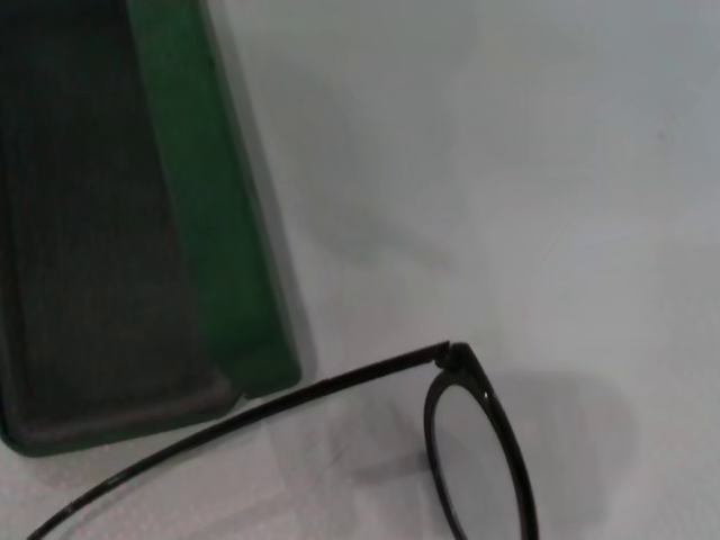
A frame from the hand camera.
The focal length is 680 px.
Operator: I'd like the distance from the camera to the point at 628,137.
[A] 0.591 m
[B] 0.167 m
[C] 0.088 m
[D] 0.314 m
Robot: D
Operator: What's the distance between the point at 343,113 and the point at 575,135?
[A] 0.184 m
[B] 0.107 m
[C] 0.062 m
[D] 0.036 m
Robot: B
Operator: How far into the scene is the point at 119,99, counting from the camera?
[A] 0.253 m
[B] 0.141 m
Robot: A
Operator: In terms of depth, which comes first from the camera: the point at 343,113 or the point at 1,354?
[A] the point at 343,113
[B] the point at 1,354
Robot: B
Operator: Pick the farther one: the point at 575,135 or the point at 466,479.
[A] the point at 466,479
[B] the point at 575,135
Robot: B
